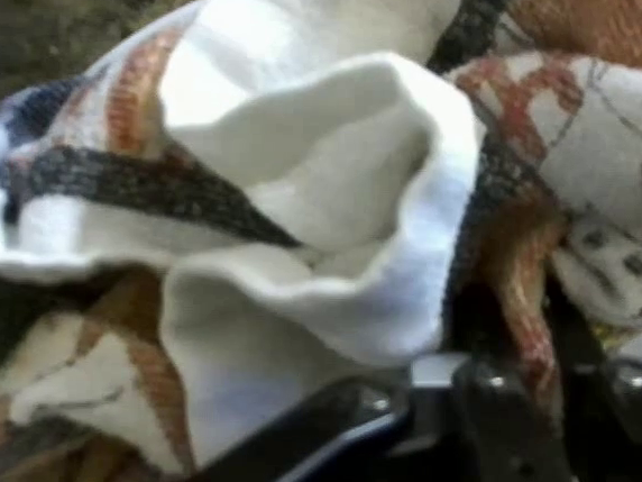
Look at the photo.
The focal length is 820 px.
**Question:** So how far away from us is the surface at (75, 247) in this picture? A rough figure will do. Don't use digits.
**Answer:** fifteen centimetres

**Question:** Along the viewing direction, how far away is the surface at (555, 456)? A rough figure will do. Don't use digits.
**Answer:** ten centimetres

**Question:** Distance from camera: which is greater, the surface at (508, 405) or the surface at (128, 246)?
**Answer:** the surface at (128, 246)

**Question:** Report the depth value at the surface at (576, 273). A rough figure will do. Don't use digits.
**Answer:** fourteen centimetres

